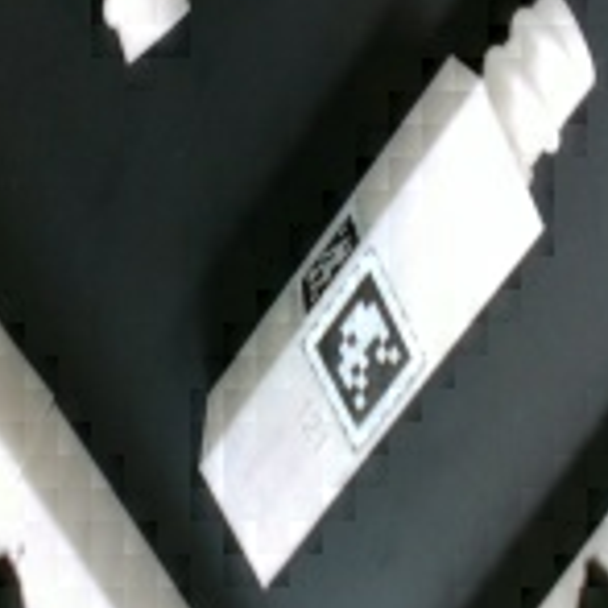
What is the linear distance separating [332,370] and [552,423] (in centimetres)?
8.6

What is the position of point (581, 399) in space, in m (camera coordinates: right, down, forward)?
(0.093, 0.018, 0.228)

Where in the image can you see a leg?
(394, 283)

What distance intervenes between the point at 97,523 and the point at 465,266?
12.3 cm

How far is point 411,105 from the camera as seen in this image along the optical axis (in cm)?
20.6

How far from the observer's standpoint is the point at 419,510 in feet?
0.765

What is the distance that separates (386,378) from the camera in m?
0.193

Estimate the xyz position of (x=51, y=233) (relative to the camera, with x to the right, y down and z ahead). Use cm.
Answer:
(-8.2, -1.3, 20.7)

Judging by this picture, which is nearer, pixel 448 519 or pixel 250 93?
pixel 250 93

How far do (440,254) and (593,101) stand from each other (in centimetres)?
6.4

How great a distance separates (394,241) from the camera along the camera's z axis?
185 mm

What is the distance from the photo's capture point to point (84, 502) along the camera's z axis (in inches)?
8.19

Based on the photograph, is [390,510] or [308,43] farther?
[390,510]

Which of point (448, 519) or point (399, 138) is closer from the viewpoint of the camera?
point (399, 138)

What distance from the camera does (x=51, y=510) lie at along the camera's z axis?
0.192m

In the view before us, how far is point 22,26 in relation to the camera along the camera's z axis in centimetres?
19.4

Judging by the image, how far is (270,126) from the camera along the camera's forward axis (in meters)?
0.205
